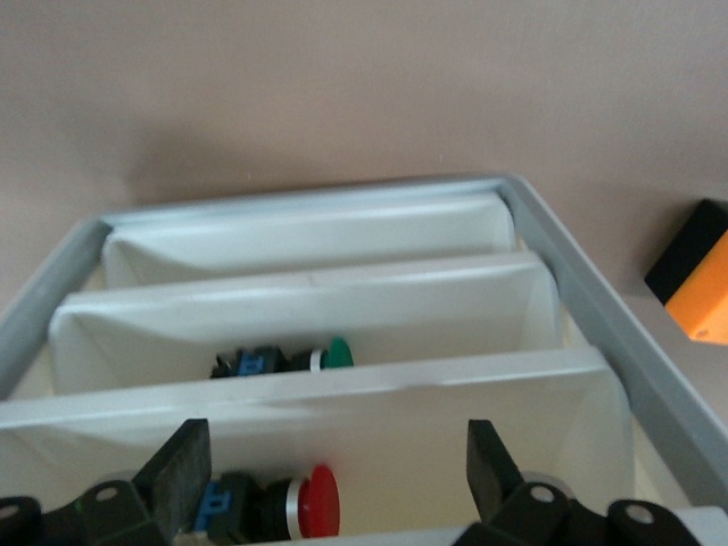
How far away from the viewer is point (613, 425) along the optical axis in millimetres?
167

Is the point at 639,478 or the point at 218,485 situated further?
the point at 218,485

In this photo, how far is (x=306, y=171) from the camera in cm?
28.6

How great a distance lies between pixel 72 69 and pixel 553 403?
0.303m

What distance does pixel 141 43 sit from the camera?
9.36 inches

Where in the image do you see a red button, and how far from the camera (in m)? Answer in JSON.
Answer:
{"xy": [323, 501], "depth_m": 0.204}

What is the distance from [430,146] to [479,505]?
20.9 centimetres

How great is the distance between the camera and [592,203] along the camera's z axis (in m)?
0.305

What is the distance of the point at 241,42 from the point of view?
0.782 ft

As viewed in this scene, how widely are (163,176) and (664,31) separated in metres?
0.307

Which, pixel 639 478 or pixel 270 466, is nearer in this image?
pixel 639 478

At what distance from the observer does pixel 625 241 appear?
32.5cm

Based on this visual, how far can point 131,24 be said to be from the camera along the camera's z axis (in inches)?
9.13

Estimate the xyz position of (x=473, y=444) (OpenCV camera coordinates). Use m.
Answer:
(0.035, 0.054, 0.143)

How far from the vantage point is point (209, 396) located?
17.8cm

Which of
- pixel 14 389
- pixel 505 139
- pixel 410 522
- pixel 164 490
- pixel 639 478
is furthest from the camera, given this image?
pixel 505 139

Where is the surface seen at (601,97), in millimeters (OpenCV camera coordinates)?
(139, -108, 260)

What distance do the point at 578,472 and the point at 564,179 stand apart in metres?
0.185
